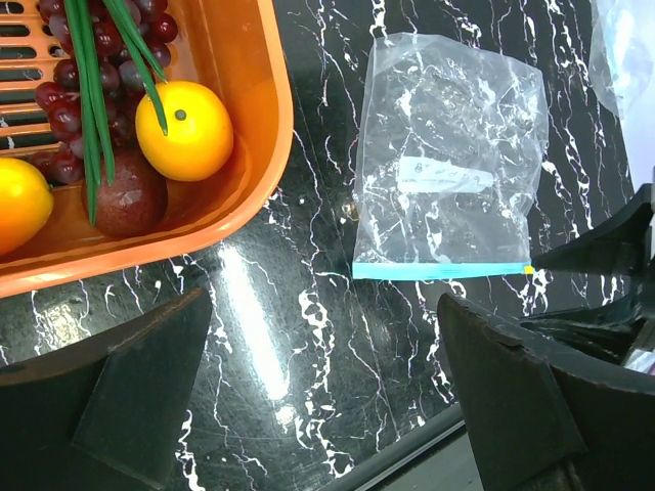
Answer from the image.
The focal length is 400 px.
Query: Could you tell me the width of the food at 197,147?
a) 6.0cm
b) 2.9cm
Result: a
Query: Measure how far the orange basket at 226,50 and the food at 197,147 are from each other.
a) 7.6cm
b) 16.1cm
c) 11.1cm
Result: a
